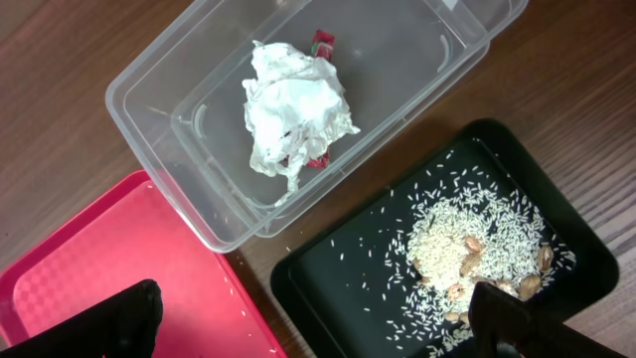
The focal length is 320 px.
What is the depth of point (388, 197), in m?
0.342
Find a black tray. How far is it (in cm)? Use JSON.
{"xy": [323, 298], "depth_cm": 34.9}
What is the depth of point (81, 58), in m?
0.410
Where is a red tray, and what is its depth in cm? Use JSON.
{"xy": [126, 242], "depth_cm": 38.6}
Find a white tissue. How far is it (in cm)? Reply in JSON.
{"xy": [296, 105], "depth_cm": 31.2}
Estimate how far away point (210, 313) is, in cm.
36.7
